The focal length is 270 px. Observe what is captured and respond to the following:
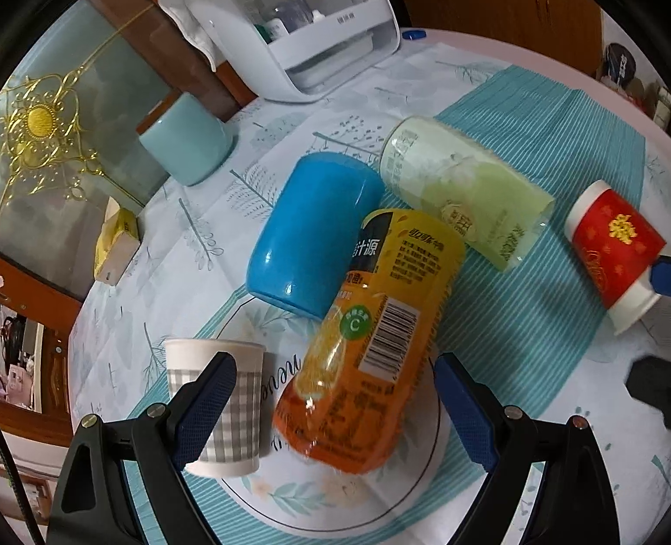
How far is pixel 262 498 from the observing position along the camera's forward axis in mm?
139

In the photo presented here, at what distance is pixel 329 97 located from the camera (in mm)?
325

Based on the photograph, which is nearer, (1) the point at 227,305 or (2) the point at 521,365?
(2) the point at 521,365

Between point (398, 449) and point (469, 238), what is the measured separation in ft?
0.427

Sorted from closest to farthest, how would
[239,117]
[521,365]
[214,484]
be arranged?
[521,365] < [214,484] < [239,117]

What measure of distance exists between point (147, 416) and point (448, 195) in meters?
0.167

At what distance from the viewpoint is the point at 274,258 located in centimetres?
15.1

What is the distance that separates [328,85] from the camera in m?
0.325

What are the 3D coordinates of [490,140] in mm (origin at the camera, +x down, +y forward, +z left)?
(-125, 198, -145)

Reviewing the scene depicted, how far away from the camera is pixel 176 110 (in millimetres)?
260

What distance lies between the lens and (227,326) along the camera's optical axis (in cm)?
21.6

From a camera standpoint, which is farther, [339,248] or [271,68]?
[271,68]

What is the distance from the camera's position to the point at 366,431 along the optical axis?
0.313ft

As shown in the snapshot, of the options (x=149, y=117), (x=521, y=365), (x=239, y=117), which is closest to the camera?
(x=521, y=365)

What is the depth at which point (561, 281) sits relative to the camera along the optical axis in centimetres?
13.2

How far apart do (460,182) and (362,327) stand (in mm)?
92

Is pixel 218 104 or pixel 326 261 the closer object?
pixel 326 261

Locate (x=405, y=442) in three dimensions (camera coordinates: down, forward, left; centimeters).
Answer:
(10.0, 13.2, -4.2)

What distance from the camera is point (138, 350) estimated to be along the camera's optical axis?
25.5 cm

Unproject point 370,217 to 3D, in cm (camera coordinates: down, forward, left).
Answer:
(-2.9, 13.8, -1.8)

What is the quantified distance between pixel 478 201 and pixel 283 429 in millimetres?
146

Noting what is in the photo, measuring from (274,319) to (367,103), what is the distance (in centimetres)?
27.7

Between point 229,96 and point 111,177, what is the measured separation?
301 mm
